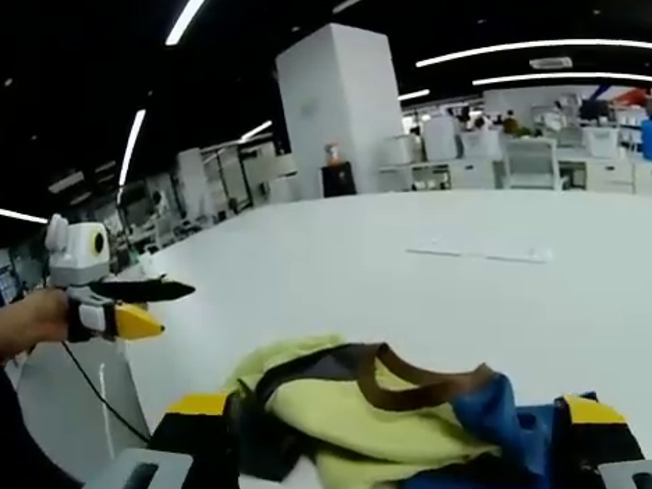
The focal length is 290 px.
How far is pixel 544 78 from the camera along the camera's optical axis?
156.05 inches

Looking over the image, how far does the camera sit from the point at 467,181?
7.207ft

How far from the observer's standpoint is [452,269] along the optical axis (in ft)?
1.486

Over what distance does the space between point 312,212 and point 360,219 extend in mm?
381

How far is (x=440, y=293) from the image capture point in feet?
1.303

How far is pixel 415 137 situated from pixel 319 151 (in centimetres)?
112.2

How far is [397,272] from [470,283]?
0.138 m

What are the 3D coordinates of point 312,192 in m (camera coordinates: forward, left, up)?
(3.448, 0.166, 0.602)

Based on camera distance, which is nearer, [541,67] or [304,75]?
[304,75]

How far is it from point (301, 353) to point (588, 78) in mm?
6559

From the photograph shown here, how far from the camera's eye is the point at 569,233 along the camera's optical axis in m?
0.428

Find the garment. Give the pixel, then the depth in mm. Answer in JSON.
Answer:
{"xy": [374, 425], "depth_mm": 207}

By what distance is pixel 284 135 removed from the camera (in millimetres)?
3722

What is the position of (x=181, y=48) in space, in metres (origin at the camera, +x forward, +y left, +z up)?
(2.625, 1.845, 2.277)

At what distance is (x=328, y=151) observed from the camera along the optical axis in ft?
9.708

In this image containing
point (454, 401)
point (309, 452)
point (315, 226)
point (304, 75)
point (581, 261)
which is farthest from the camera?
point (304, 75)

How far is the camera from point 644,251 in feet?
0.898

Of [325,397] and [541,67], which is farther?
[541,67]
